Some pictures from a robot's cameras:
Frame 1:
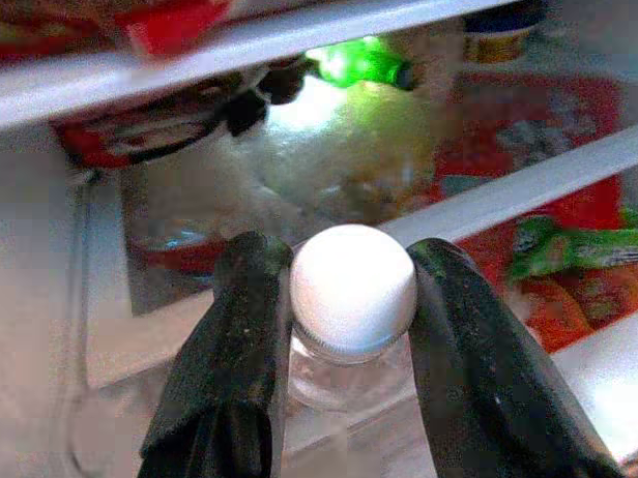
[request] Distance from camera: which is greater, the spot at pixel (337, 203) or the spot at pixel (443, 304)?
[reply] The spot at pixel (337, 203)
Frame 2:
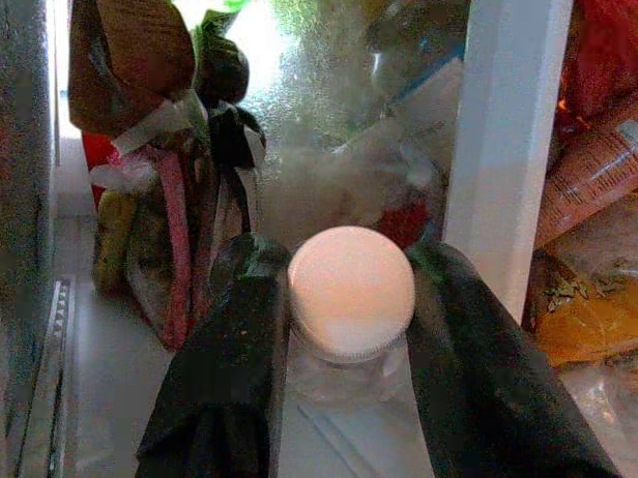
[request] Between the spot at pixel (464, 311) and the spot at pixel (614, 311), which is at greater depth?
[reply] The spot at pixel (614, 311)
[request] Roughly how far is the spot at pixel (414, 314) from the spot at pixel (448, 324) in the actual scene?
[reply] About 0.019 meters
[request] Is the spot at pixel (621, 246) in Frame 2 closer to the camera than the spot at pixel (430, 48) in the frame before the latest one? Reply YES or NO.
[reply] YES
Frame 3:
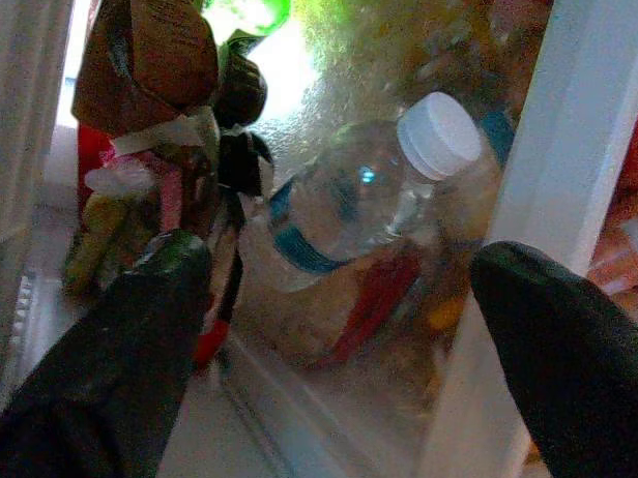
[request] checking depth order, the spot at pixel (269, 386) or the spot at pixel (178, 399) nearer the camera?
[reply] The spot at pixel (178, 399)
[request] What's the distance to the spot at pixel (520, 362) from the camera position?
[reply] About 0.085 meters
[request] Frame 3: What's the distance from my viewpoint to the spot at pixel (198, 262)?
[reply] About 0.089 meters
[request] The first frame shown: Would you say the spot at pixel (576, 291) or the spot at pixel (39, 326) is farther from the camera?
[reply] The spot at pixel (576, 291)
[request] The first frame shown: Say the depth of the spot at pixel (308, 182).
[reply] About 0.447 meters
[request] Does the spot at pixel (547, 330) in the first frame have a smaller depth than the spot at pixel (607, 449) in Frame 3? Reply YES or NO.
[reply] NO
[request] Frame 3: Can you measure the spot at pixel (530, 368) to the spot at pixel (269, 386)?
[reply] About 0.238 meters
